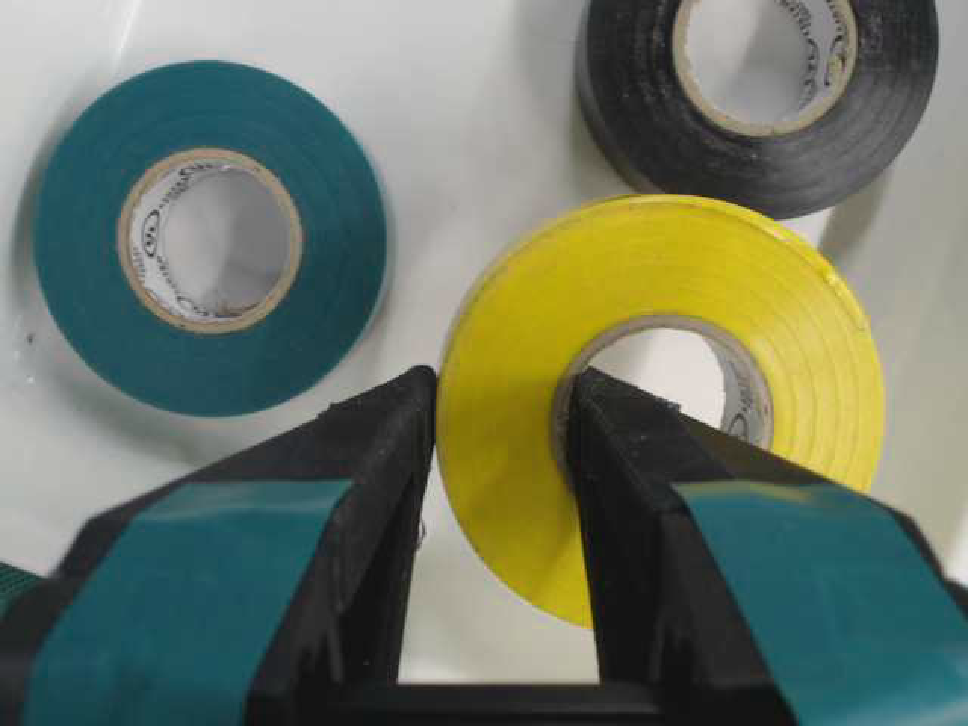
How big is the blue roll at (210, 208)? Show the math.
Real span ≈ 7.1 cm
Endpoints: (210, 62), (210, 415)
Span in pixels = 415 − 62 = 353 px
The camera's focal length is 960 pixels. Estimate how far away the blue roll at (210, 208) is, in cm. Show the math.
Distance = focal length × real span ÷ span in pixels = 960 × 7.1 ÷ 353 = 19.3 cm
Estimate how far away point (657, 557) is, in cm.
9.3
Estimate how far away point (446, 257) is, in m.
0.210
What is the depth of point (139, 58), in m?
0.206
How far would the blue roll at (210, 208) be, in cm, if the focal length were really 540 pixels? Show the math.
Distance = focal length × real span ÷ span in pixels = 540 × 7.1 ÷ 353 = 10.9 cm
